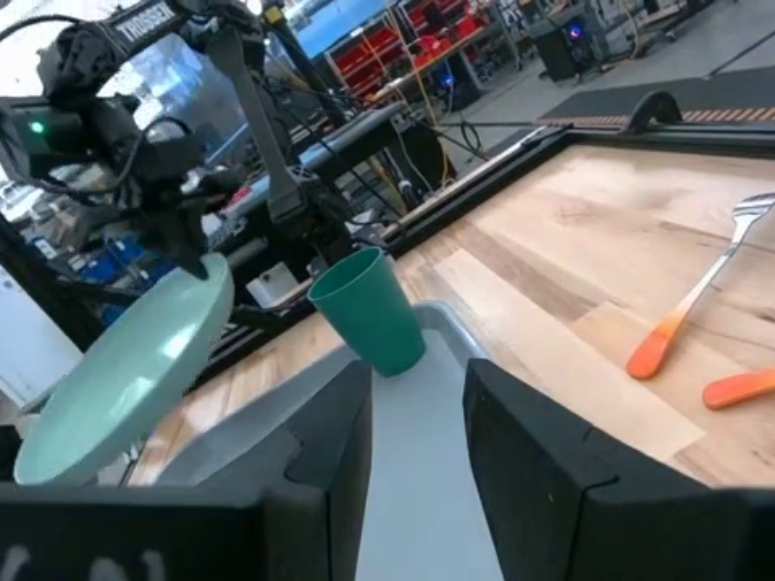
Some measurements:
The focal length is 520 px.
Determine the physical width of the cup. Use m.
0.069 metres.
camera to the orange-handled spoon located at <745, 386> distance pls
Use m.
0.272 metres.
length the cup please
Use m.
0.123 metres.
